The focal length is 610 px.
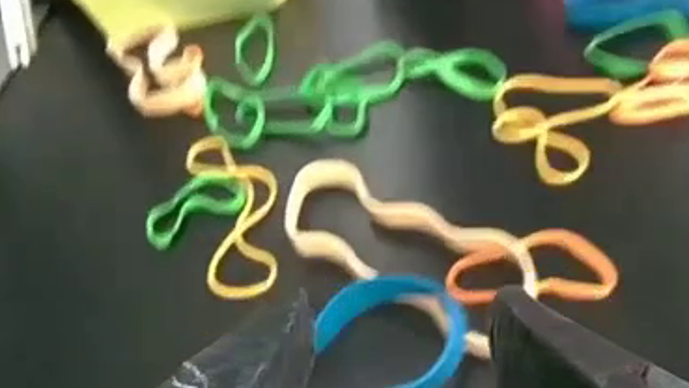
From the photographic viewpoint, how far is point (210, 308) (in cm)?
31.1

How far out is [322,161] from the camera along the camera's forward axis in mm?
368

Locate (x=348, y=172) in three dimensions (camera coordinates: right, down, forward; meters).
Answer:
(0.002, -0.012, 0.345)

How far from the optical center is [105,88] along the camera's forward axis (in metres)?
0.49

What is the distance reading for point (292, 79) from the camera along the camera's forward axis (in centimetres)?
43.7

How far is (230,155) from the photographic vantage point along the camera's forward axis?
0.39 metres

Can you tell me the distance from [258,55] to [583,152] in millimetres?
257

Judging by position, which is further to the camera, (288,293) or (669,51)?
(669,51)

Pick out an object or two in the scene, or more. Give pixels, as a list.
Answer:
- blue band [383,359]

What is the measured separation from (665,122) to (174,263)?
0.28 metres

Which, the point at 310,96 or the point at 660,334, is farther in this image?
the point at 310,96

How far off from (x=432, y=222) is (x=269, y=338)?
8.96 inches

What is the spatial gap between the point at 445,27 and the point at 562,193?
179 mm

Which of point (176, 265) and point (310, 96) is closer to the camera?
point (176, 265)

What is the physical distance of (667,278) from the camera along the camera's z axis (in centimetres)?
26.3

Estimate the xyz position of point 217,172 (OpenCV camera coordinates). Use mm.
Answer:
(-78, -13, 378)

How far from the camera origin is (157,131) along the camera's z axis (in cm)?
43.3

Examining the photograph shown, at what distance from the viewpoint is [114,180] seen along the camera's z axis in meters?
0.41
